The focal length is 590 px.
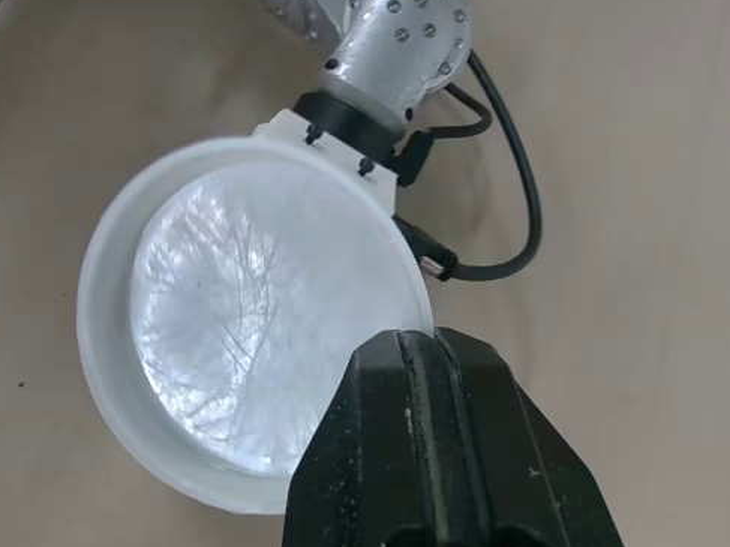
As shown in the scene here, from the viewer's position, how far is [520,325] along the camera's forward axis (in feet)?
1.01

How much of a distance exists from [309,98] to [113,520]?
18.5cm

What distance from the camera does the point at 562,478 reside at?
0.203 ft

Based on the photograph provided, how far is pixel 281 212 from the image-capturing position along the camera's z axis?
11.2 cm

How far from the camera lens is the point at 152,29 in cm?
28.1

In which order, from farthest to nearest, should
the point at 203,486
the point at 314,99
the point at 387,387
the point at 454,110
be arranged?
the point at 454,110
the point at 314,99
the point at 203,486
the point at 387,387

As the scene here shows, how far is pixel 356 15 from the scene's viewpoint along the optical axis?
23.7 centimetres

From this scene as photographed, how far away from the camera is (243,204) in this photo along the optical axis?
112 mm

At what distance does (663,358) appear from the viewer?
334mm

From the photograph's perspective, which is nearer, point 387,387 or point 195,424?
point 387,387

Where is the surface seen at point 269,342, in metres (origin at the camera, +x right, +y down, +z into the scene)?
(-0.018, 0.013, 0.113)

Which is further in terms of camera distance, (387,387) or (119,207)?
(119,207)

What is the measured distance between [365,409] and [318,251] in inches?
1.95

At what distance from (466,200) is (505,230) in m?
0.03

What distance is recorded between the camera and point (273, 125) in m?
0.22

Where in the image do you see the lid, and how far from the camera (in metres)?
(240, 337), 0.113 metres

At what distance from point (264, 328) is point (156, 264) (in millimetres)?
24

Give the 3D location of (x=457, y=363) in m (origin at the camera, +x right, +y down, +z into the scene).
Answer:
(0.012, 0.012, 0.075)
